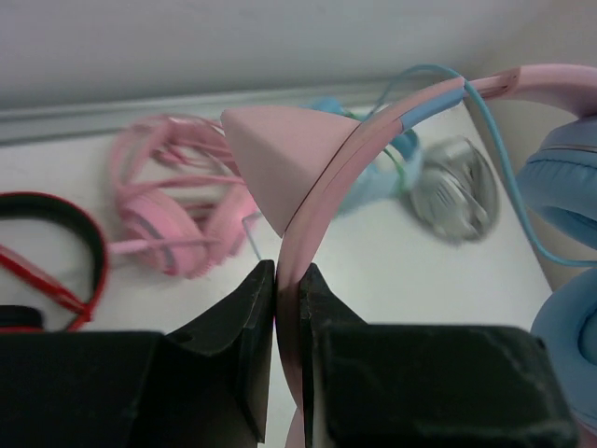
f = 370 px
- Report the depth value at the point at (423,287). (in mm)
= 612
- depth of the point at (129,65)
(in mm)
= 468
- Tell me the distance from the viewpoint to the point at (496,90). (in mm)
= 125
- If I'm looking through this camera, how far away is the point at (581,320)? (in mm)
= 154
